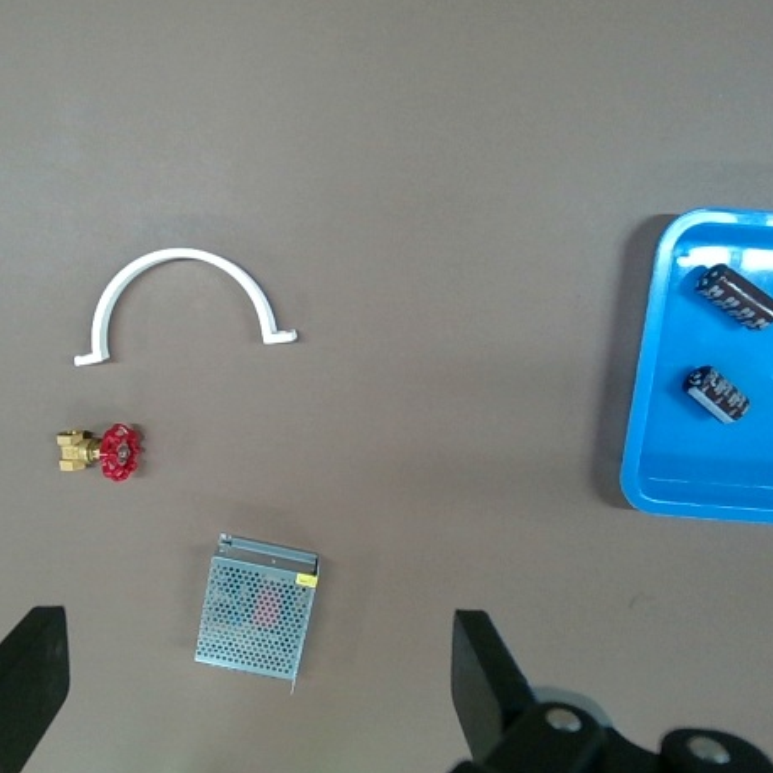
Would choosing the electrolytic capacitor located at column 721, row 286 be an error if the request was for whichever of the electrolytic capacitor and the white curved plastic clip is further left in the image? Yes
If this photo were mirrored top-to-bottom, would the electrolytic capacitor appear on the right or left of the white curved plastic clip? Right
